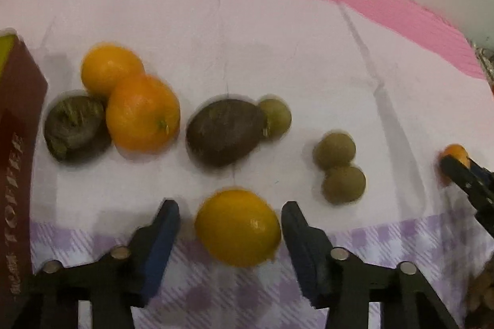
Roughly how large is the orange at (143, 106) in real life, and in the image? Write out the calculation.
Real span ≈ 3.9 cm
Edges: (143, 73), (143, 152)
Span in pixels = 152 - 73 = 79 px
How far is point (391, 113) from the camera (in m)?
0.180
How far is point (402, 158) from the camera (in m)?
0.164
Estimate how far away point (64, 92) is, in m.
0.133
